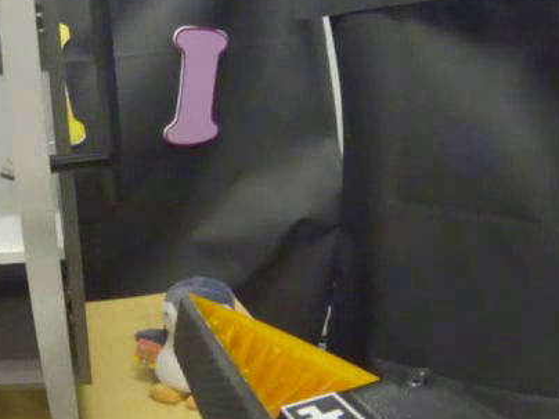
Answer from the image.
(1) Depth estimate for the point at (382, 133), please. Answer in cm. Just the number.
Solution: 90.6
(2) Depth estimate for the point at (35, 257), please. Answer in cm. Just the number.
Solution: 18.2
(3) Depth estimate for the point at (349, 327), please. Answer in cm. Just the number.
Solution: 112.7
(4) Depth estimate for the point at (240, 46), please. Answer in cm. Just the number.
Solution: 96.8
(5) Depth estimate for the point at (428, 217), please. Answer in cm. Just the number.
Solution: 87.3
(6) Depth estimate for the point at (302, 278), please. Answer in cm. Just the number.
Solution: 127.0
